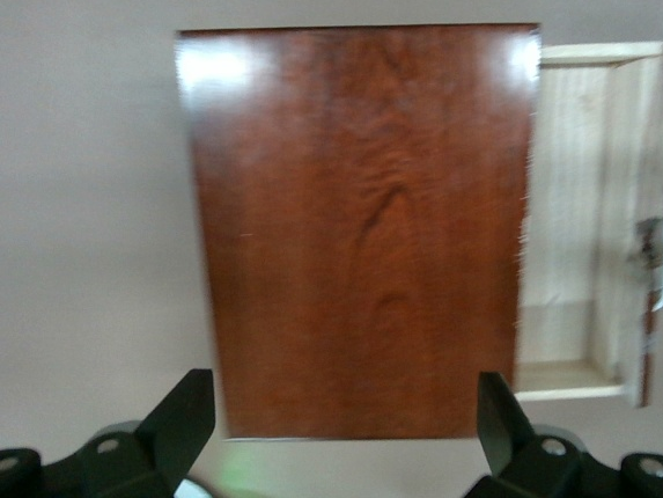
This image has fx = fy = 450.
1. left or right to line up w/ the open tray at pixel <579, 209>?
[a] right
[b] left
[a]
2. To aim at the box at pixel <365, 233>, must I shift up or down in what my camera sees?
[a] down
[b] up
[b]
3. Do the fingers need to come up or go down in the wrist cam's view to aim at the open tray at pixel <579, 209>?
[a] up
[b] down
[a]
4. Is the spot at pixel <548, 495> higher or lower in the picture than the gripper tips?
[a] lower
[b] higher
[a]
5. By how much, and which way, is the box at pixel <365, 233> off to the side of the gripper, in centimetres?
right by 0.3 centimetres
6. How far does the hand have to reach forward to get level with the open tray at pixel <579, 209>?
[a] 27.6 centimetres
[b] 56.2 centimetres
[a]
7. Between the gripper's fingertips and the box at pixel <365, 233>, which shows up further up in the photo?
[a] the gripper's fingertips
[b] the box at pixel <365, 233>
[b]
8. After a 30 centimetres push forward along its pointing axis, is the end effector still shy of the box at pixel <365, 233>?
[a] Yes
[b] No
[b]
